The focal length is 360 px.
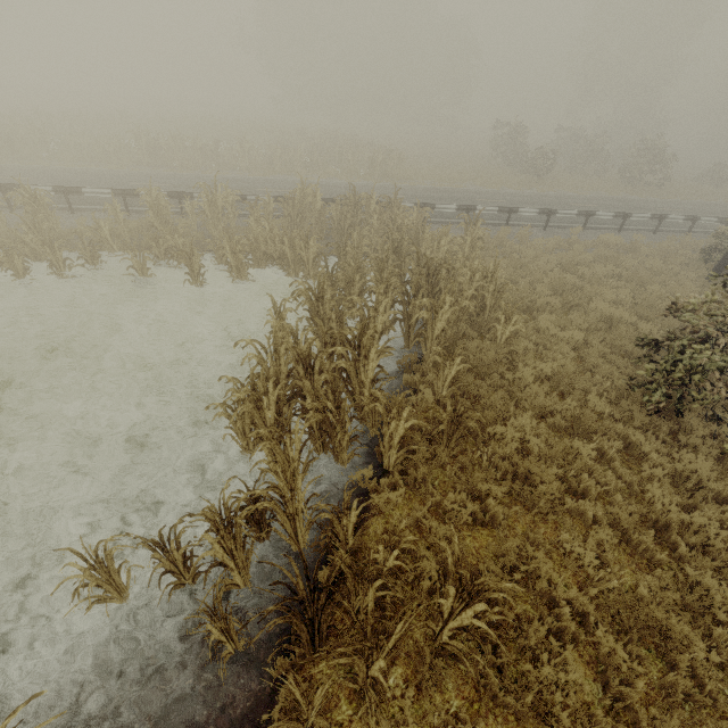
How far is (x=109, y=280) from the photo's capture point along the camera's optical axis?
1173 centimetres

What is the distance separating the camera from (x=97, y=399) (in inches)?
297

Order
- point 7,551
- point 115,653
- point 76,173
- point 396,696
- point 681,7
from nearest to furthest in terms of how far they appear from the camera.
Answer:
point 396,696, point 115,653, point 7,551, point 76,173, point 681,7

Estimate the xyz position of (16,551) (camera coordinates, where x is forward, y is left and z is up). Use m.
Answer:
(4.98, 4.76, -2.56)

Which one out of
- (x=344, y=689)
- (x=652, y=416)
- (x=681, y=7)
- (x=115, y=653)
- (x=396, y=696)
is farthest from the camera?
(x=681, y=7)

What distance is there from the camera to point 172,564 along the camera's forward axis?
417cm

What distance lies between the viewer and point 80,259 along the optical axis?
12.0 m

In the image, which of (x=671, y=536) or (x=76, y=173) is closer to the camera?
(x=671, y=536)

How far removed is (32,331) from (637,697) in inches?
517

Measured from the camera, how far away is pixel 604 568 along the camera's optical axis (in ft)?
16.4

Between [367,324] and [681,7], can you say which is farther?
[681,7]

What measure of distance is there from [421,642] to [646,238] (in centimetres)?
2094

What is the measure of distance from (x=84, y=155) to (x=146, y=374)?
21.3 meters

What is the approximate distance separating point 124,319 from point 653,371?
13.4 metres

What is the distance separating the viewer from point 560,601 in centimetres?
445

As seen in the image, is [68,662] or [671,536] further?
[671,536]

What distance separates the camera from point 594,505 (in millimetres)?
5625

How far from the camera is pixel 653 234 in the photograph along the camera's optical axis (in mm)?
18219

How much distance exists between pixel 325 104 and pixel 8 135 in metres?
33.2

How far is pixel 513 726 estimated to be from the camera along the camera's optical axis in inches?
144
